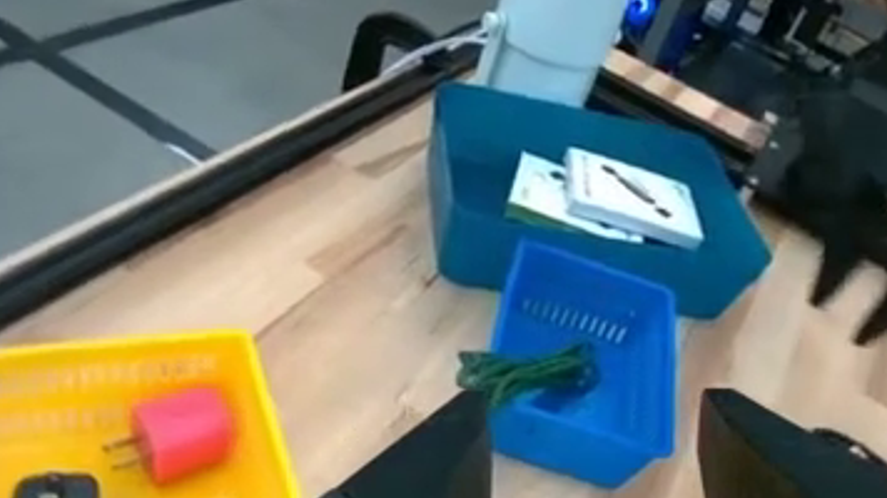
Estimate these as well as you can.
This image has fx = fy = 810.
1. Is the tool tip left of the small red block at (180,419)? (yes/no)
No
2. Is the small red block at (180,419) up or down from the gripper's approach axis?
Down
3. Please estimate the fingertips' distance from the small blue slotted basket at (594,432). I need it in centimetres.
About 34 cm
